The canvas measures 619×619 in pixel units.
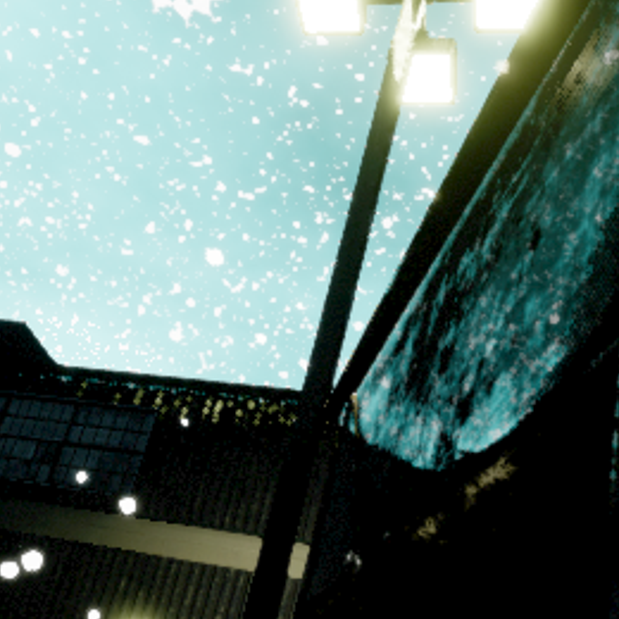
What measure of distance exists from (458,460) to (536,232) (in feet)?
1.69

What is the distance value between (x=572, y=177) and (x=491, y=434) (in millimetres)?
525

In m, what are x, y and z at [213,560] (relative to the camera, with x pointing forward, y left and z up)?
(9.87, 1.30, -3.43)

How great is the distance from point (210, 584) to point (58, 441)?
3.63 meters

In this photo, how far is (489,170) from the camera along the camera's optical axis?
2.33 m

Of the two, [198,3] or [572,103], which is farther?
[572,103]

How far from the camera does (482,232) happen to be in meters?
2.16

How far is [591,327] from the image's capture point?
1209mm

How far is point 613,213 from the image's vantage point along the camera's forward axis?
4.24 feet

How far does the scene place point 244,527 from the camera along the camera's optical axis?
10072 millimetres

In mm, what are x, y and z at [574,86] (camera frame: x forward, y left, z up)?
(1758, -575, 456)

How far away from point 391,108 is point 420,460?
18.7ft

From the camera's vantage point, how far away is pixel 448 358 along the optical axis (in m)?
2.06

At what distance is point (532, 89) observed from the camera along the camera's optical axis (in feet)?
6.88

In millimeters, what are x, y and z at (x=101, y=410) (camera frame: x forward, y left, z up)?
(11881, 3235, -1656)

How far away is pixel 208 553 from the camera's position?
32.6ft

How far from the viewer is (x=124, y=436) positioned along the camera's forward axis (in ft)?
37.7

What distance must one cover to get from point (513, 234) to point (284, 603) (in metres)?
8.51

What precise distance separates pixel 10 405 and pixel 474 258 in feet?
37.9
